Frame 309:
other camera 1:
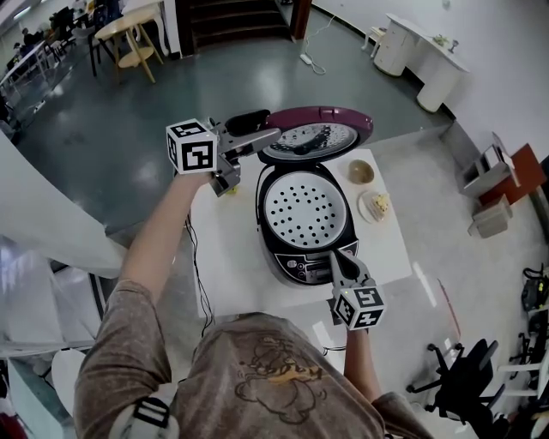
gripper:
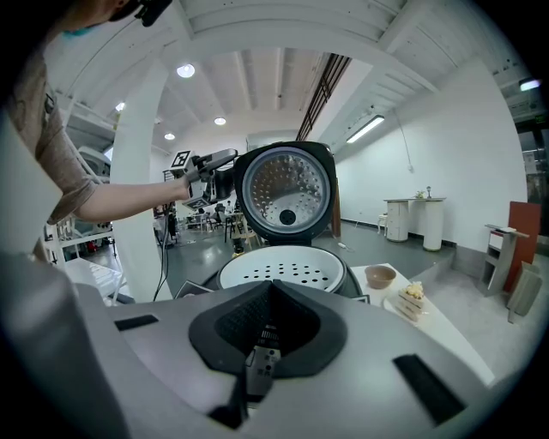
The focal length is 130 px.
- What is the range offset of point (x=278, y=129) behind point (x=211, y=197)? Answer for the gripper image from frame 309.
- That's about 6.11 m.
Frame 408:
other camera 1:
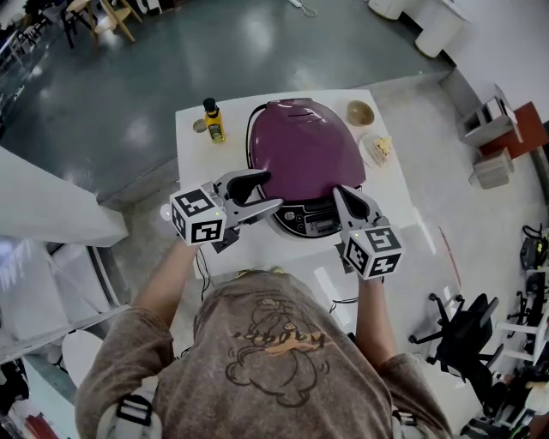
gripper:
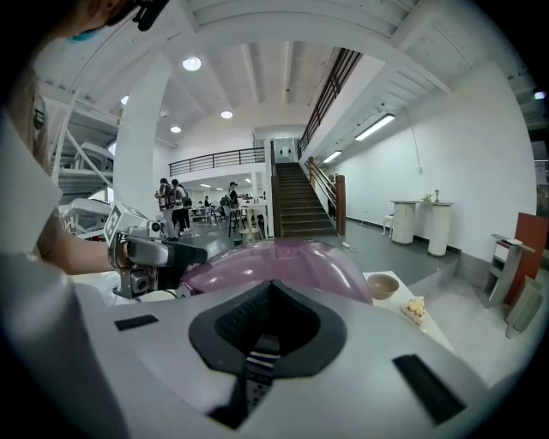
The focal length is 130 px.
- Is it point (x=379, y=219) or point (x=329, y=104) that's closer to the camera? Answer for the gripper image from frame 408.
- Point (x=329, y=104) is nearer.
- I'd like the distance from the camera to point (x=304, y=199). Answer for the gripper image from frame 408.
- Somewhere near 3.69 m.
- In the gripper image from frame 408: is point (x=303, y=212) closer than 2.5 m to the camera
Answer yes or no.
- No
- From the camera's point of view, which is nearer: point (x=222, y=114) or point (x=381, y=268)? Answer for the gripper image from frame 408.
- The nearer one is point (x=381, y=268).
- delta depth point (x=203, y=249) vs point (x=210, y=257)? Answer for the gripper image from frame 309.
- 0.48 m, approximately.
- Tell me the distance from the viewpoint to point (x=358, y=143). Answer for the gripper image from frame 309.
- Approximately 2.97 m.
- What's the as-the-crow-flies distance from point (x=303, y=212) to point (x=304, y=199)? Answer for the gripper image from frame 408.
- That's roughly 0.60 m.
